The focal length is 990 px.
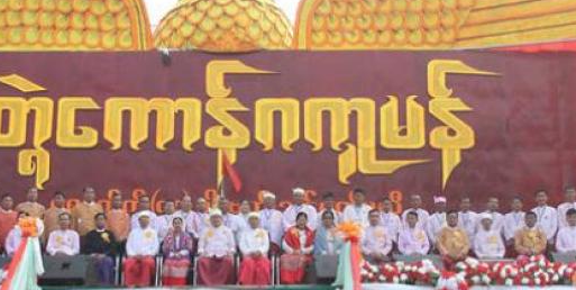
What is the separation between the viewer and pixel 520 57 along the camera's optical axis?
1514 centimetres

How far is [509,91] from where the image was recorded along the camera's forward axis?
15024 millimetres

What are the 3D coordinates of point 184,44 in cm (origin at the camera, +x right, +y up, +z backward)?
(-158, 154, -1510)

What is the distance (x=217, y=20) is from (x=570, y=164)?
18.5 ft

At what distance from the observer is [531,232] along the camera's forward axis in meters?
13.0

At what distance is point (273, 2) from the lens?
15.5 metres

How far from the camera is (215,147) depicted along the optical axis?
48.3ft

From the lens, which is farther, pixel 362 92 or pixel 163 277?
pixel 362 92

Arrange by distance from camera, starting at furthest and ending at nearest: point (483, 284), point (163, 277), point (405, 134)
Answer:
point (405, 134), point (163, 277), point (483, 284)

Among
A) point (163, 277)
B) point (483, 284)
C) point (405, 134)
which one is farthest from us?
point (405, 134)

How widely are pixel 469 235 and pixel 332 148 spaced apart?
2.46 meters

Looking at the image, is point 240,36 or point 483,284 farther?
point 240,36

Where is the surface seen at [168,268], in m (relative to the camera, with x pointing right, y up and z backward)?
(-1.45, -1.49, -11.98)

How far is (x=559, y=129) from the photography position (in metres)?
14.9

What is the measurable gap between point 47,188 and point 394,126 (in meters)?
5.24

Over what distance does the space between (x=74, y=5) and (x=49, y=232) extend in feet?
12.8

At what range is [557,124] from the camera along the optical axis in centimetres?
1493

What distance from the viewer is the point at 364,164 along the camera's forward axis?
48.4 feet

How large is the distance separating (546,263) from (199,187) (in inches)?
222

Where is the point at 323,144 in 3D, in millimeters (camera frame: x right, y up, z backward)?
(532, 8, -14795)

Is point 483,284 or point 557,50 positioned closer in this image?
point 483,284

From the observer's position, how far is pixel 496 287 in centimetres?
997

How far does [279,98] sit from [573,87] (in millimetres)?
4388
